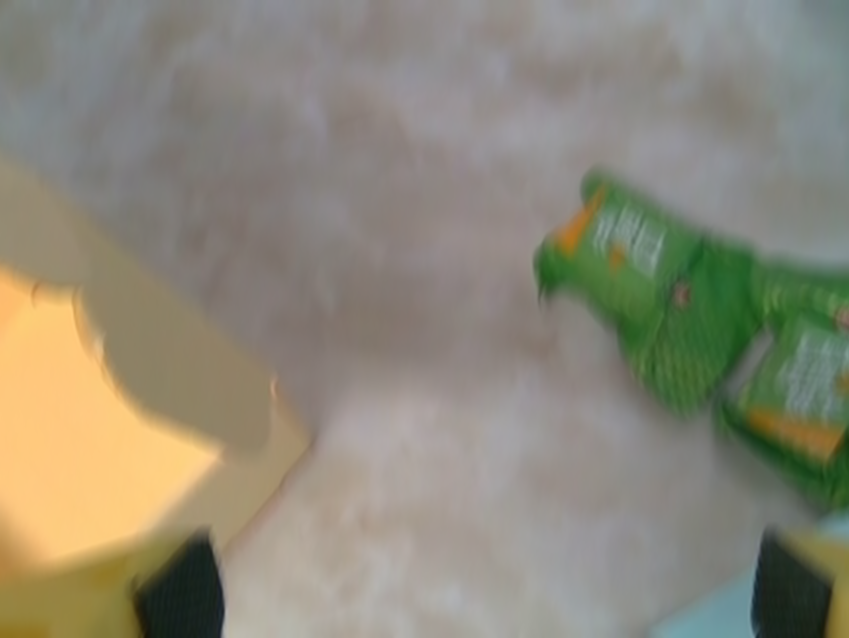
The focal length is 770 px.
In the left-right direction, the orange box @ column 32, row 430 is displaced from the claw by 16.6 cm to the left.
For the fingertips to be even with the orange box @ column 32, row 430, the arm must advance 16.1 cm.
